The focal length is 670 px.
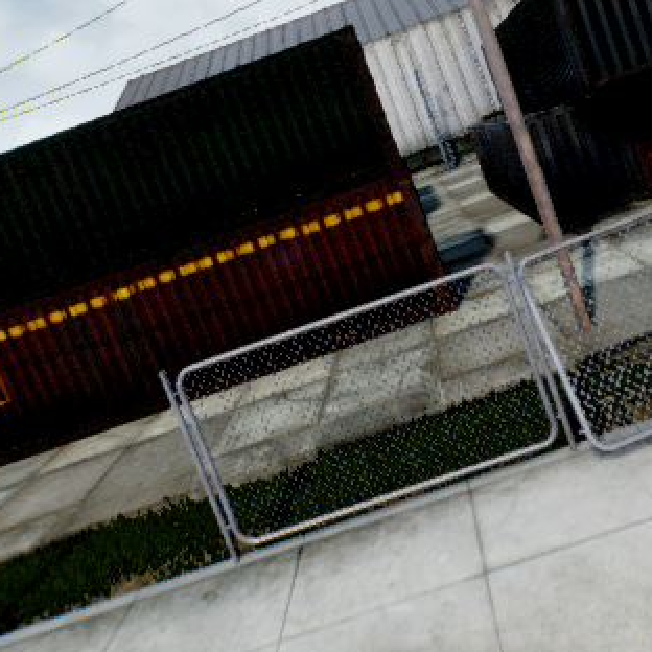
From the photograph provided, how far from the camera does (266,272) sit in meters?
13.7

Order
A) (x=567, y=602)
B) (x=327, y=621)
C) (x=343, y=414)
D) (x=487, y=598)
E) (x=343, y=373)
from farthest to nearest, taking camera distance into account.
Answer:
1. (x=343, y=373)
2. (x=343, y=414)
3. (x=327, y=621)
4. (x=487, y=598)
5. (x=567, y=602)

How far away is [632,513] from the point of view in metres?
5.91

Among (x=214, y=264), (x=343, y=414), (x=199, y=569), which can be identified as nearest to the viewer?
(x=199, y=569)

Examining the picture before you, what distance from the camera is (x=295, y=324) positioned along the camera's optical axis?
13933 millimetres

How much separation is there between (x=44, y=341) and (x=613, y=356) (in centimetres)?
1113

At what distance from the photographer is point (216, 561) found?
841cm

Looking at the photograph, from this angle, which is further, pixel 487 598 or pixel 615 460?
pixel 615 460

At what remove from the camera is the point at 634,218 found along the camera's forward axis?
265 inches

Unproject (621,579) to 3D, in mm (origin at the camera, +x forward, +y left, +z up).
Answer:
(5302, -2250, -1858)

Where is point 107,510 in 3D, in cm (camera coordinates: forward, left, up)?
(1078, 310, -253)

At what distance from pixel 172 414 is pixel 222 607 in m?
7.35

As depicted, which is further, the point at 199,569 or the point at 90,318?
the point at 90,318

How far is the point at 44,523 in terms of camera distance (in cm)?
1131

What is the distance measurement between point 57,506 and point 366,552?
21.8 feet

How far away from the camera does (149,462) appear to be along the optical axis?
12.0 metres

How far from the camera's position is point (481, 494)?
7.12 m

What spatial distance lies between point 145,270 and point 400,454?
24.3ft

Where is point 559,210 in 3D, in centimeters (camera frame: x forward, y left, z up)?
(1647, -601, 301)

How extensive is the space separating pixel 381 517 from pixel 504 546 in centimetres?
162

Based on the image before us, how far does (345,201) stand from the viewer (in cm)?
1310

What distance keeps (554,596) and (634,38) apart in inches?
507

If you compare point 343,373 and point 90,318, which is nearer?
point 343,373
